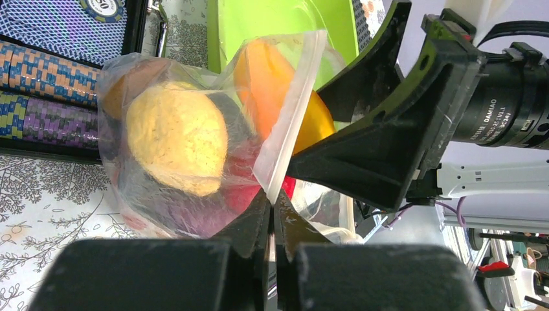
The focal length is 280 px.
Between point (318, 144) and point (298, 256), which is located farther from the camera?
point (318, 144)

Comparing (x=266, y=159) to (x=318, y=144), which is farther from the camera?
(x=318, y=144)

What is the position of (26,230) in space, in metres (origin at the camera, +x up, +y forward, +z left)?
(-0.068, 0.259, 0.235)

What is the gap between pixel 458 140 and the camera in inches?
7.08

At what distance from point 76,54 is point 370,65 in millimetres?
282

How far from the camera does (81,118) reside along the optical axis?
259 millimetres

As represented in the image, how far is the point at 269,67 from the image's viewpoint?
200 millimetres

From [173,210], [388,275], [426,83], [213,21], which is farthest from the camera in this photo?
[213,21]

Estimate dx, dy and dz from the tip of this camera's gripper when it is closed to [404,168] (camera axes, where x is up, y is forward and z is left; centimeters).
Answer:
(1.3, 1.3, -7.7)

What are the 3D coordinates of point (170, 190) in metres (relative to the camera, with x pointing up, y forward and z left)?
(-0.024, 0.209, 0.079)

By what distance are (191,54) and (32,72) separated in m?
0.187

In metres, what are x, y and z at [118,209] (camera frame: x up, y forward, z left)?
(-0.057, 0.307, 0.176)

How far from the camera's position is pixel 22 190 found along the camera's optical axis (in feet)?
0.855

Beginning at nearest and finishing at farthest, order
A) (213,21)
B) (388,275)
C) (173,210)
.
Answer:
(388,275) < (173,210) < (213,21)

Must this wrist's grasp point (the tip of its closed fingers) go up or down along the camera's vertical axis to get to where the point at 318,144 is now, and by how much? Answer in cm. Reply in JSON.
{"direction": "up", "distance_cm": 2.8}

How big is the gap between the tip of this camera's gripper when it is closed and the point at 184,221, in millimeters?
106

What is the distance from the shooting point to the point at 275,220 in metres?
0.105

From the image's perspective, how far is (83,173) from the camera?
0.958 ft

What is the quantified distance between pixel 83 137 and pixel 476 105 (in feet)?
1.030

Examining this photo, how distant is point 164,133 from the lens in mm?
194

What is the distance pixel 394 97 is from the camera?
146 millimetres

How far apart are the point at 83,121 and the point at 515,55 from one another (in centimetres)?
34.0

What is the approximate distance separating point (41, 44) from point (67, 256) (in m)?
0.323

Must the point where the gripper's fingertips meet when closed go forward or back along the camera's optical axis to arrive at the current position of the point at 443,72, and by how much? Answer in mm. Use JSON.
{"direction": "back", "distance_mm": 26}

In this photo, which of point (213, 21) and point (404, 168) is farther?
point (213, 21)

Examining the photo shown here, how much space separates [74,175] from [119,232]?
7.6cm

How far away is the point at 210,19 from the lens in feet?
1.173
